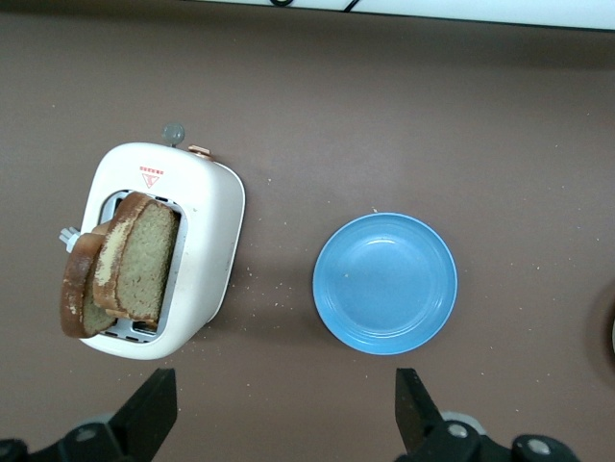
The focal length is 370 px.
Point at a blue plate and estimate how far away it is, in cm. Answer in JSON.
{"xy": [385, 273], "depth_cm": 53.0}
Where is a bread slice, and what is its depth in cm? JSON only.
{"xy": [131, 274], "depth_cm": 30.9}
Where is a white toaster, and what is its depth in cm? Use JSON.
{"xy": [204, 192], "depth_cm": 37.0}
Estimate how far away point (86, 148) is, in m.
0.523
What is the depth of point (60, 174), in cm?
52.5
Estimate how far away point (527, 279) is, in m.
0.536
